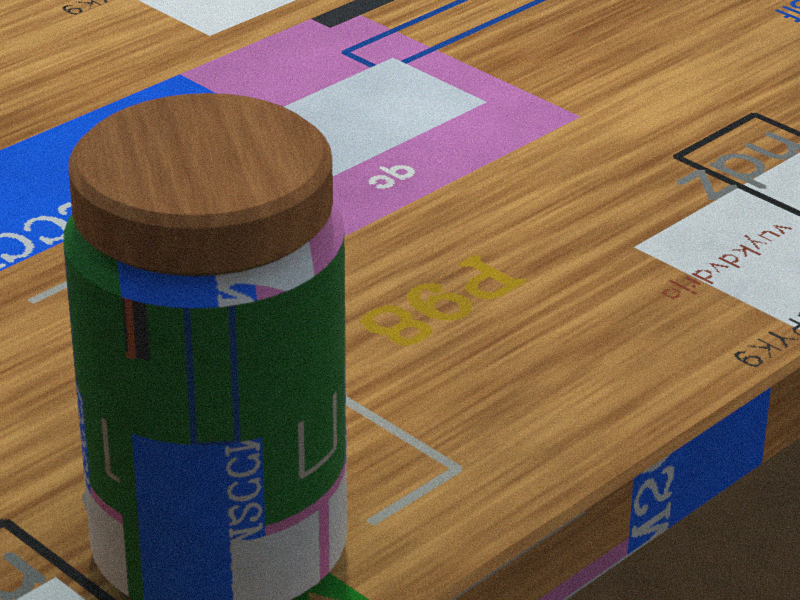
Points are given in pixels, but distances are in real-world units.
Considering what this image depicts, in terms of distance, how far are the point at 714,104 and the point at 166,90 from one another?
18.0 centimetres

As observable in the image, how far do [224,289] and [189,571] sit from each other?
0.246 ft

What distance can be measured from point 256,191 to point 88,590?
0.119m

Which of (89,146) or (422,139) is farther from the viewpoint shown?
(422,139)

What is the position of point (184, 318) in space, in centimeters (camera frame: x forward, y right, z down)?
(46.9, -4.5, 0.4)

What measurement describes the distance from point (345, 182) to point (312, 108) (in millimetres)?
49

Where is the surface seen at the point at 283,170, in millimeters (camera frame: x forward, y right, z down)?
(476, -25, -27)

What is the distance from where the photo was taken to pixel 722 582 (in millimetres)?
1537

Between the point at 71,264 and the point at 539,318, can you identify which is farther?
the point at 539,318

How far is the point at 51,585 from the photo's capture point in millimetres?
532

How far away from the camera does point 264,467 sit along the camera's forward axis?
1.623 feet

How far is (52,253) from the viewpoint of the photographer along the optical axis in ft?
2.149

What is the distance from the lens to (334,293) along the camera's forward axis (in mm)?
489

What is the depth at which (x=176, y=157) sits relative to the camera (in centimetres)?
48.0

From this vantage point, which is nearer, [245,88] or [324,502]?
[324,502]

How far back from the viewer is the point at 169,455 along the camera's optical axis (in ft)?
1.607

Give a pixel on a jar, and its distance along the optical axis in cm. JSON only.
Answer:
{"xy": [209, 348], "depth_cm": 47.3}

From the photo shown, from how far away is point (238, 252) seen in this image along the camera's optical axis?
1.525 feet
